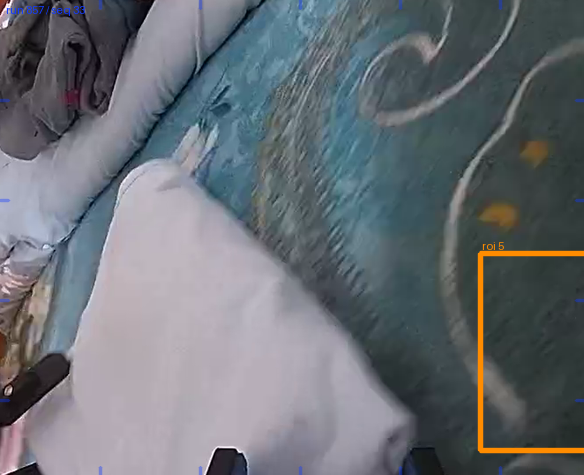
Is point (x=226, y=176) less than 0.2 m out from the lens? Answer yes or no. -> No.
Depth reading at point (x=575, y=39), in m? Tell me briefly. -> Looking through the camera, point (x=575, y=39) is about 0.123 m away.
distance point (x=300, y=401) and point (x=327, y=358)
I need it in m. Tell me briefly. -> The distance separating point (x=300, y=401) and point (x=327, y=358) is roughly 0.014 m.
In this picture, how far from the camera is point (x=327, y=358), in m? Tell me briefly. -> Relative to the camera, point (x=327, y=358) sits at a depth of 0.140 m.
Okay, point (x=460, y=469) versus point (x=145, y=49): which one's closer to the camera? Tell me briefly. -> Of point (x=460, y=469) and point (x=145, y=49), nearest the camera position is point (x=460, y=469).
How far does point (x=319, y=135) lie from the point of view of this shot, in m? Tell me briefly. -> Measured from the camera, point (x=319, y=135) is 0.218 m away.
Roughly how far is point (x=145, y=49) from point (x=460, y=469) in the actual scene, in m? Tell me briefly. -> Point (x=460, y=469) lies at a distance from point (x=145, y=49) of about 0.416 m.
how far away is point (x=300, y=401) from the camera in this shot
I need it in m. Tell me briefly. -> The z-distance from the camera to point (x=300, y=401) is 0.137 m.
